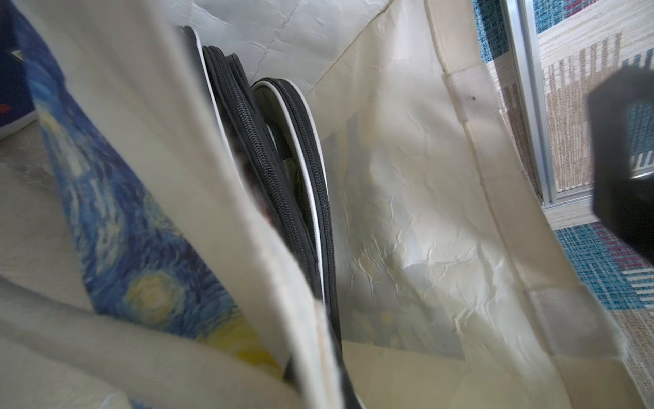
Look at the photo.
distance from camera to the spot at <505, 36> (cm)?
39.9 cm
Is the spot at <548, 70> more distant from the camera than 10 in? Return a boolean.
True
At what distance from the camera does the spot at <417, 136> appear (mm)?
213 mm
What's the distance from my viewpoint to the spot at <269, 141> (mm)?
173 mm
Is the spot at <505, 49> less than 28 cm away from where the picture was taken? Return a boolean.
False
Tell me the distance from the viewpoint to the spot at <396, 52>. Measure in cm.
20.7 cm
